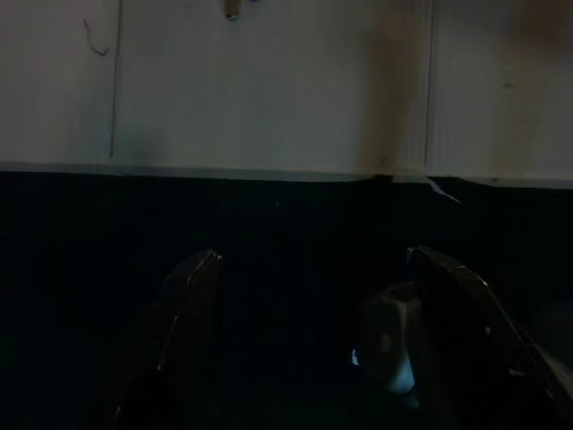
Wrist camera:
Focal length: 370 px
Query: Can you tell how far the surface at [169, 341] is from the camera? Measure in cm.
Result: 6.9cm
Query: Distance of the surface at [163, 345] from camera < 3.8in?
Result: yes
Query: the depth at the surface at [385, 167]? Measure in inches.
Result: 21.7in
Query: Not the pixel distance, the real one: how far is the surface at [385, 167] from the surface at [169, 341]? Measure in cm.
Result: 51.9cm
